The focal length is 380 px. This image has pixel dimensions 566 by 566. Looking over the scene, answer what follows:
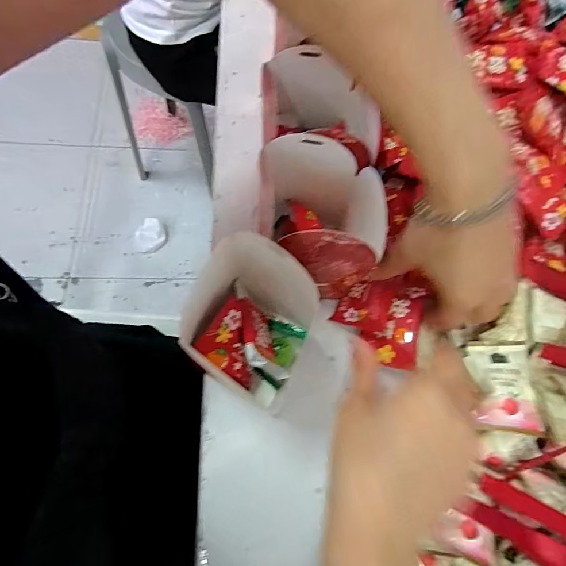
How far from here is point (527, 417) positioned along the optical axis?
0.28 m

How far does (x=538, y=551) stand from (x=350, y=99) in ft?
1.18

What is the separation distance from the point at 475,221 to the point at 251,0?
41.7cm

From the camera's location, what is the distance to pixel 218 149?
40.4cm

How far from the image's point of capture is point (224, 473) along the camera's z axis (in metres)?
0.30

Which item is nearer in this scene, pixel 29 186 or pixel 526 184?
pixel 526 184

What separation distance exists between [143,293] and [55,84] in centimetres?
73.3

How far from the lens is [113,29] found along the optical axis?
0.79m

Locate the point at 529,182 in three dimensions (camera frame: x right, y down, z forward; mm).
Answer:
(210, -85, 327)

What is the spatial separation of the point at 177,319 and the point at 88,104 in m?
0.97

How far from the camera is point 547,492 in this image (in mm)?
269

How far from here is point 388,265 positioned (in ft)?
0.98

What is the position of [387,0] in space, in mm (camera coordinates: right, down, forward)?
(48, -130, 178)

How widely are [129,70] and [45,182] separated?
1.763 ft

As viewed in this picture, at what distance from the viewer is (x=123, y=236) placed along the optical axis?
1132 mm

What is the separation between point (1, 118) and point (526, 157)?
1.44m

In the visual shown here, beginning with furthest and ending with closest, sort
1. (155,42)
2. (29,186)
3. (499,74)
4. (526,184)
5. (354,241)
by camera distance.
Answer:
1. (29,186)
2. (155,42)
3. (499,74)
4. (526,184)
5. (354,241)

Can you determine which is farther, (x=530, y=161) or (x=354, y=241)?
(x=530, y=161)

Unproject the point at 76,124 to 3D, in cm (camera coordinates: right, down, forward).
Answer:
(-66.9, -51.1, 123.5)

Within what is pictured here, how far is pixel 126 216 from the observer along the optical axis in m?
1.15

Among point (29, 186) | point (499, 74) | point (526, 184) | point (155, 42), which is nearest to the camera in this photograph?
point (526, 184)

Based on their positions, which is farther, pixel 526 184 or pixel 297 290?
pixel 526 184

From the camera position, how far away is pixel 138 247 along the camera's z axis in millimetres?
1116
